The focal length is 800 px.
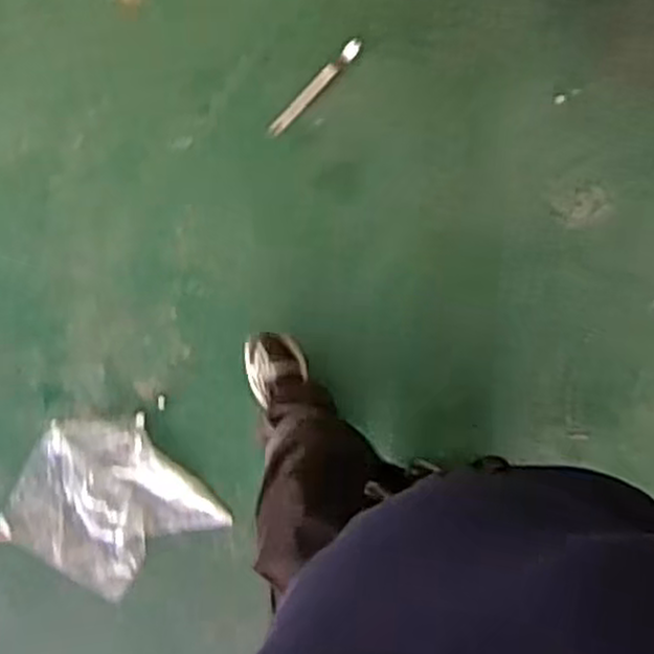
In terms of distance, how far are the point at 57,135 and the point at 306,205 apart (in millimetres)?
514

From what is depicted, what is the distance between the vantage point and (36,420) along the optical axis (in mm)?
1614

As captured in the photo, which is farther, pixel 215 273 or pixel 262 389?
pixel 215 273

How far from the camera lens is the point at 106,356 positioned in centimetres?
162.5

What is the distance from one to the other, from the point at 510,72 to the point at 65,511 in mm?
1227

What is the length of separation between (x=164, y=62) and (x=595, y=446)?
1.172m

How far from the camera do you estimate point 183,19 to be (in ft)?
5.498

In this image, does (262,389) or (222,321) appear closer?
(262,389)

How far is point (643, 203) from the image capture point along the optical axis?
149.2cm

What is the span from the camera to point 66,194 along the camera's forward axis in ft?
5.275

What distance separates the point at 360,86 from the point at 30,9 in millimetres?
729

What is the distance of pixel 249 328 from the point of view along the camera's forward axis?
1625 millimetres

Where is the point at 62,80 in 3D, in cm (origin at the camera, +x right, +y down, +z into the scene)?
(-56.4, -52.6, 171.3)

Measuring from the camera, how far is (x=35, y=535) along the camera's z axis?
160.7 centimetres

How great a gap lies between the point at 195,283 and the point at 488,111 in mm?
667

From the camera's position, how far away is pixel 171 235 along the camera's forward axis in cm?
162.5

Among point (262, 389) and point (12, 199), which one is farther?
point (12, 199)

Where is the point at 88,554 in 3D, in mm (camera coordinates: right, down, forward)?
(-479, 455, 1587)

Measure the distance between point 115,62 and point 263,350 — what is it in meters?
0.711

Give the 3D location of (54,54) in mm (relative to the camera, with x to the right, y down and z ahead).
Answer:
(-577, -577, 1707)

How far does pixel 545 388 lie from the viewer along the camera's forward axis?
1.538m
